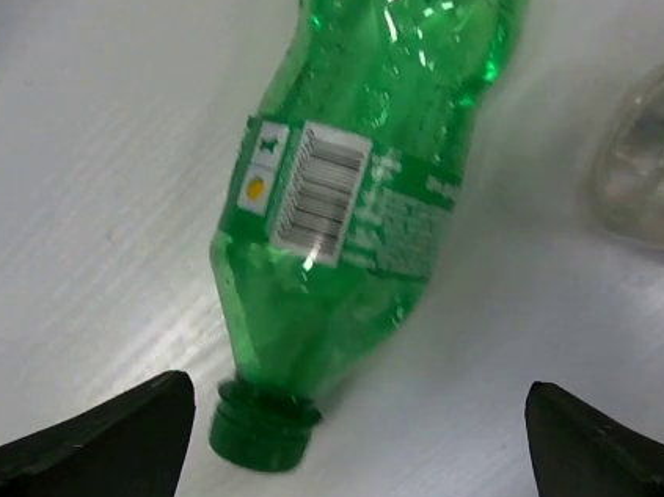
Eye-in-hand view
For the fingertips to be even with the green bottle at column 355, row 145, the arm must advance 42 mm.
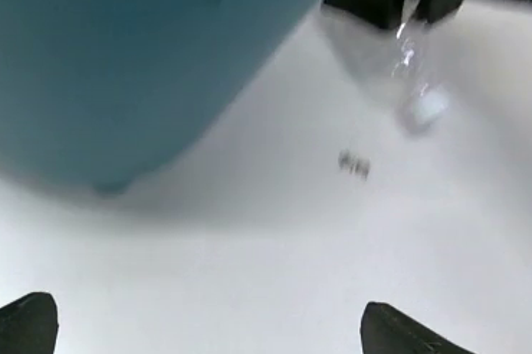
For the fingertips to be even with the bin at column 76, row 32, the arm must advance 90 mm.
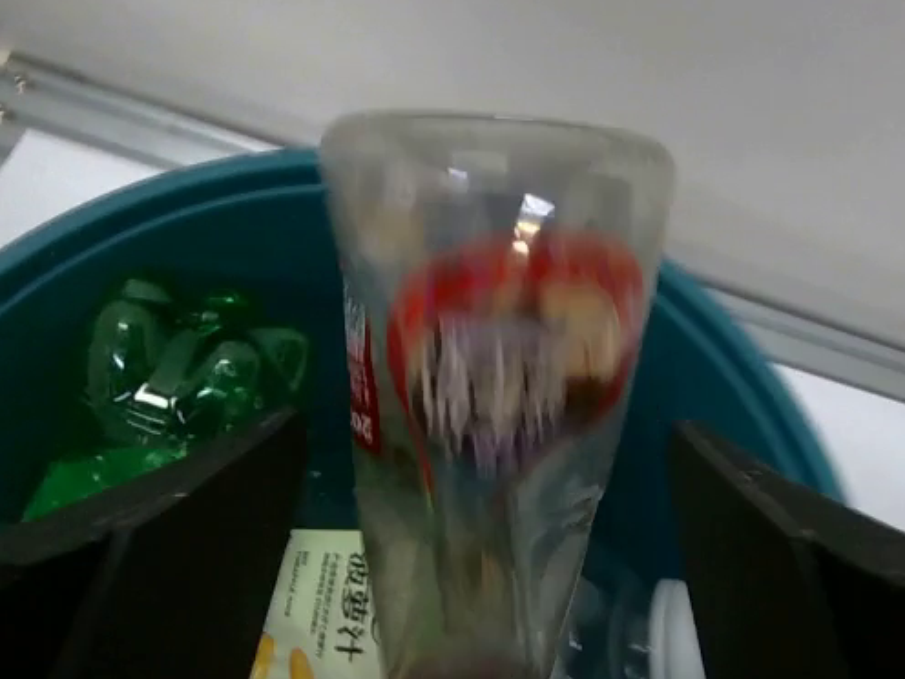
For the fingertips to be even with the bin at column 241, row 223, the arm must advance 64 mm.
